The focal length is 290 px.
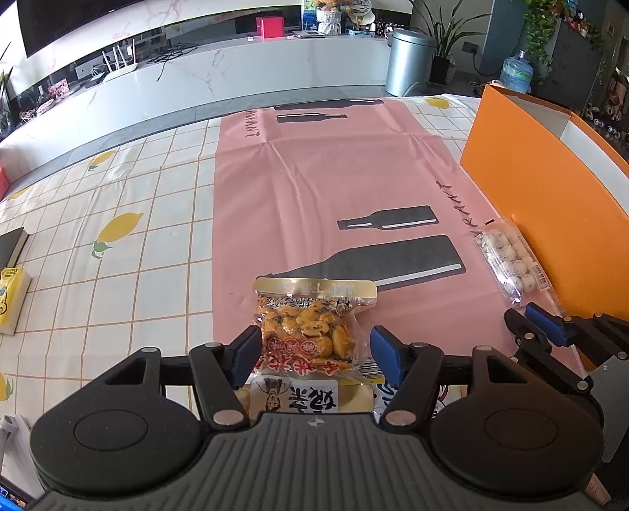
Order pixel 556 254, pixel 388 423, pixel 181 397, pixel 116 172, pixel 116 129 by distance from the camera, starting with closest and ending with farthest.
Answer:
pixel 388 423 → pixel 181 397 → pixel 556 254 → pixel 116 172 → pixel 116 129

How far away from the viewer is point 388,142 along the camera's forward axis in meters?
0.341

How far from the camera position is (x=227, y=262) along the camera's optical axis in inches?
9.13

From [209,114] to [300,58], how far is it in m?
0.566

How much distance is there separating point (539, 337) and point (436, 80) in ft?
6.791

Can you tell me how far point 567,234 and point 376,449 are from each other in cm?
26.1

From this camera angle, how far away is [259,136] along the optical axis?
342 mm

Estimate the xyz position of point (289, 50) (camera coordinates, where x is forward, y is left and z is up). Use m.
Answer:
(1.243, 0.136, 1.105)

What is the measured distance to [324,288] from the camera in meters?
0.177

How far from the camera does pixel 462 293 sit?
21.9 cm

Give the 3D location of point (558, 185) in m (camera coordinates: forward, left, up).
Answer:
(0.188, -0.216, 0.068)

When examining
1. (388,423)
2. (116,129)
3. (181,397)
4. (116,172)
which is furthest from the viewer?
(116,129)

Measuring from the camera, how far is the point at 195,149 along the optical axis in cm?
33.3

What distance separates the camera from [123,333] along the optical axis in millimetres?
189

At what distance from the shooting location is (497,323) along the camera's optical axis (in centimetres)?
20.2

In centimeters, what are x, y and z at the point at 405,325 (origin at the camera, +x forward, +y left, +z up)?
(20.3, -6.5, -4.6)

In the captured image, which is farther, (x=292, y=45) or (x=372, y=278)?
(x=292, y=45)

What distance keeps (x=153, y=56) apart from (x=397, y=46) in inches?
52.83

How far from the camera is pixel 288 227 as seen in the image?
25.5 cm

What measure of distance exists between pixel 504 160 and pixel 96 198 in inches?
18.65

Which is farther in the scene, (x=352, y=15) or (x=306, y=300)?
(x=352, y=15)

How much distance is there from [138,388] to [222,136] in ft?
1.172
